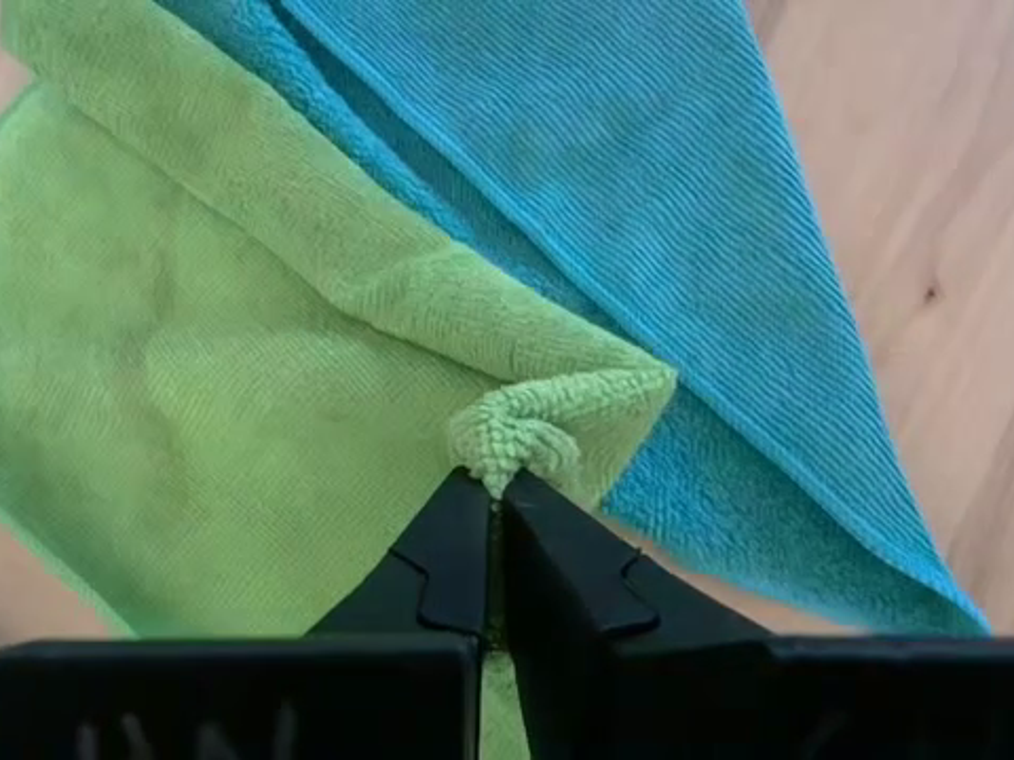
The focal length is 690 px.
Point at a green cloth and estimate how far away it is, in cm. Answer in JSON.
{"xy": [193, 351], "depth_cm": 20.7}
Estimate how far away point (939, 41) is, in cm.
18.4
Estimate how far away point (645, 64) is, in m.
0.189
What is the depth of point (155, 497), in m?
0.210
